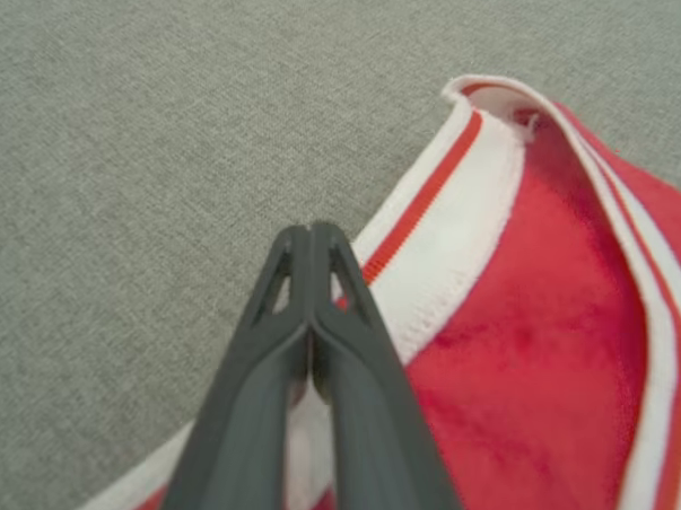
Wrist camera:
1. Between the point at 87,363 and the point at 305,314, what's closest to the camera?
The point at 305,314.
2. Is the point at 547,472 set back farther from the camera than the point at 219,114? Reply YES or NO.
NO
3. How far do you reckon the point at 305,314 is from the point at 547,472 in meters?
Best guess: 0.049 m.
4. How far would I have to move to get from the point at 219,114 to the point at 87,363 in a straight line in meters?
Looks like 0.087 m.
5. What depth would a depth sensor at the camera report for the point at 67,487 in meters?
Its depth is about 0.112 m.
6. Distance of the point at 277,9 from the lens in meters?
Its depth is about 0.215 m.
